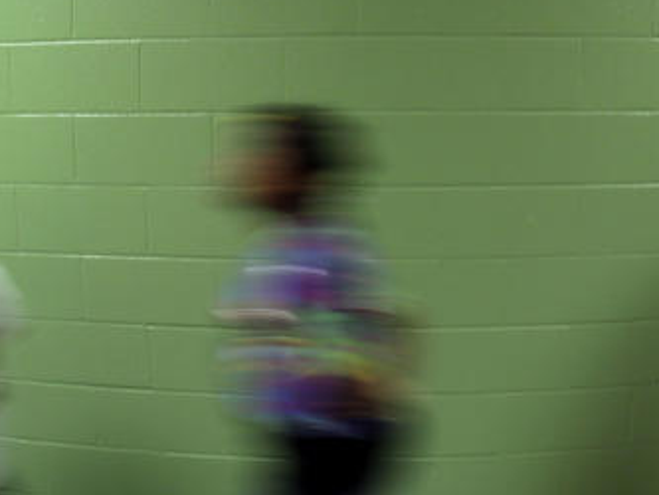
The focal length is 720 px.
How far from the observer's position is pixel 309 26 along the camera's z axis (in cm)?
215

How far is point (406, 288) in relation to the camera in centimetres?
218

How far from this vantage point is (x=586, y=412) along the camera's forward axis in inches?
86.0

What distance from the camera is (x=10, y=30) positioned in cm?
243

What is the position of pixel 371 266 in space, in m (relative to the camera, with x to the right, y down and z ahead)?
(0.10, 0.04, 1.53)

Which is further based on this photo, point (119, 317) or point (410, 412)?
point (119, 317)

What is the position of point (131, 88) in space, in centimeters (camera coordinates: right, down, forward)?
(-58, -50, 231)

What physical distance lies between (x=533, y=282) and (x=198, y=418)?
1133 millimetres

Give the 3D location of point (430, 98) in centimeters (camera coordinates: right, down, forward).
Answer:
(32, -45, 210)

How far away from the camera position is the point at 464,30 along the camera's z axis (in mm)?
2074

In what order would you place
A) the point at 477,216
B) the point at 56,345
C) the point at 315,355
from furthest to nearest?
the point at 56,345, the point at 477,216, the point at 315,355

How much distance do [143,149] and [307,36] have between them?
62 cm

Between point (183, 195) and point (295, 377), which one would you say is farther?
point (183, 195)

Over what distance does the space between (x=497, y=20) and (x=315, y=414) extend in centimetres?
128

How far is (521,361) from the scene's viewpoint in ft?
7.15

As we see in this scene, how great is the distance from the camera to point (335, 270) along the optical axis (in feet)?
4.85

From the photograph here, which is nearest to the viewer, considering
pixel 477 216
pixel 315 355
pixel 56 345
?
pixel 315 355

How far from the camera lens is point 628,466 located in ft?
7.23

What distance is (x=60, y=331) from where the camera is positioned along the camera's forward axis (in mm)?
2498

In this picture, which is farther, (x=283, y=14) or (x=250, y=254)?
(x=283, y=14)

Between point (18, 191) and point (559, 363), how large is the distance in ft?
5.91

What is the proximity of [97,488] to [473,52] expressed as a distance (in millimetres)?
1828

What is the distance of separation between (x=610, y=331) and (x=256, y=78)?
1337mm
